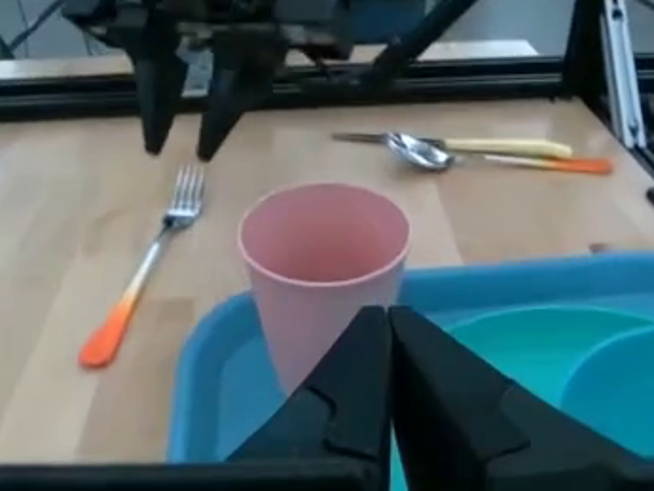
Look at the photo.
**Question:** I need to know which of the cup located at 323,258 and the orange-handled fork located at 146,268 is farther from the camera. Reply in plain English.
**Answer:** The orange-handled fork sits farther back.

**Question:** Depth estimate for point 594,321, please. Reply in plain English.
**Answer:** It's about 37.5 centimetres away.

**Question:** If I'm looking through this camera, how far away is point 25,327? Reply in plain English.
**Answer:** Somewhere near 40.7 centimetres.

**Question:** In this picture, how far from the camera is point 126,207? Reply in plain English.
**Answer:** 51.9 centimetres from the camera.

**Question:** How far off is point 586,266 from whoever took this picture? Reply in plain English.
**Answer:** 40.0 centimetres.

